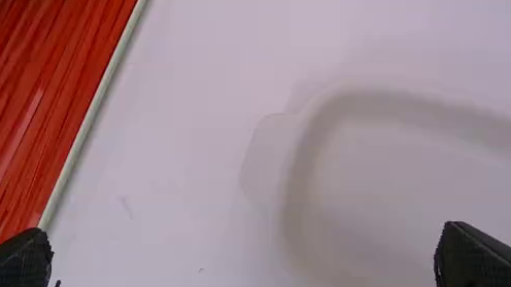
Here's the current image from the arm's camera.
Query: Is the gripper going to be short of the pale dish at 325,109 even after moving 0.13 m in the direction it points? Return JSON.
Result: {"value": true}
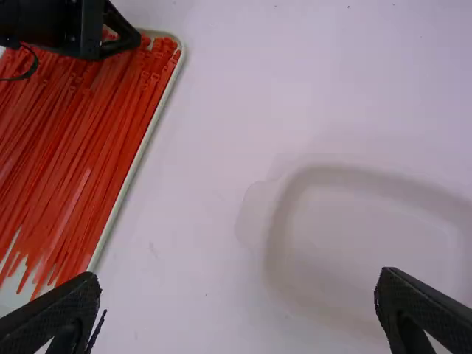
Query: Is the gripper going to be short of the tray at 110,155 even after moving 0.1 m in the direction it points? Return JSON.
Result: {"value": true}
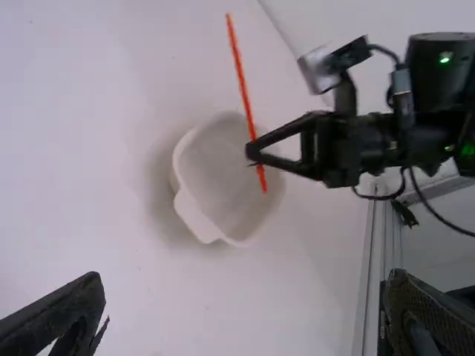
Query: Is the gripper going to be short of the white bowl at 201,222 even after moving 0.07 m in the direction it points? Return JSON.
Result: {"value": true}
